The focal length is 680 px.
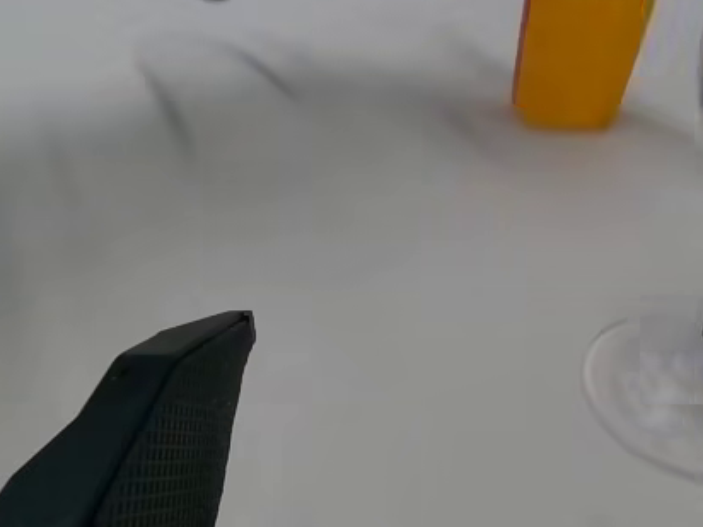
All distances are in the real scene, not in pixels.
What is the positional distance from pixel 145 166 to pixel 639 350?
0.213 metres

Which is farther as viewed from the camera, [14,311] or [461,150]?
[461,150]

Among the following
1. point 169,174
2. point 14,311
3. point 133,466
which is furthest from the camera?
point 169,174

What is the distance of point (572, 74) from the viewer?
0.316 meters

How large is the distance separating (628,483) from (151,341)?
14.9cm

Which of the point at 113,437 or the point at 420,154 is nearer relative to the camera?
the point at 113,437

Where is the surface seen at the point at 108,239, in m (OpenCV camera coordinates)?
(-0.091, -0.009, 0.261)

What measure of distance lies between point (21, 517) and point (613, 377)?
189 mm

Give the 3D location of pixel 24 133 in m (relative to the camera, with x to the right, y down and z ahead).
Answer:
(-0.146, -0.058, 0.314)

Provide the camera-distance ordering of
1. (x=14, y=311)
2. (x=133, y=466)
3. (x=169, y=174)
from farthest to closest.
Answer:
(x=169, y=174) → (x=14, y=311) → (x=133, y=466)

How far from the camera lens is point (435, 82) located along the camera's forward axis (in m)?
0.362

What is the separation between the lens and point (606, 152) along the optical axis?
12.32 inches

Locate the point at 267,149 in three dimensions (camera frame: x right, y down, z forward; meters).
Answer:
(-0.037, -0.051, 0.309)

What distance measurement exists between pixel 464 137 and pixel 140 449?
0.275 meters

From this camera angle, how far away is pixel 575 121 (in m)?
0.326

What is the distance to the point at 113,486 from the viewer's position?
62 mm

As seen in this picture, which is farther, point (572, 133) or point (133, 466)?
point (572, 133)

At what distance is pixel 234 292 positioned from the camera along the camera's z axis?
240 millimetres

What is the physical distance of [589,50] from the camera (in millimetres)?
309

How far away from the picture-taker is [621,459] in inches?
7.40

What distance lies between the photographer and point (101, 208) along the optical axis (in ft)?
0.904

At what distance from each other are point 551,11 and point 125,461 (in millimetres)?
301

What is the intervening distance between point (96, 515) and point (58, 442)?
0.036ft
